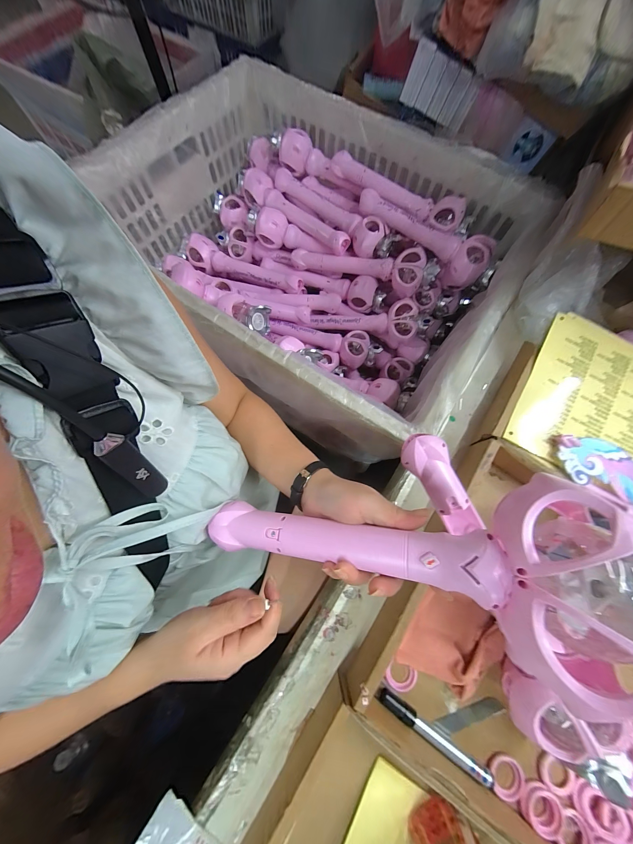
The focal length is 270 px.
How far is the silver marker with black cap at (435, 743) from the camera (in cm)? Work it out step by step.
Edge pixels: (377, 690), (493, 786)
True size ≈ 16.6 cm
Apparent size = √((493 − 377)² + (786 − 690)²) = 151 px
Distance = focal length × true size ÷ apparent size = 270 × 16.6 ÷ 151 = 29.7 cm
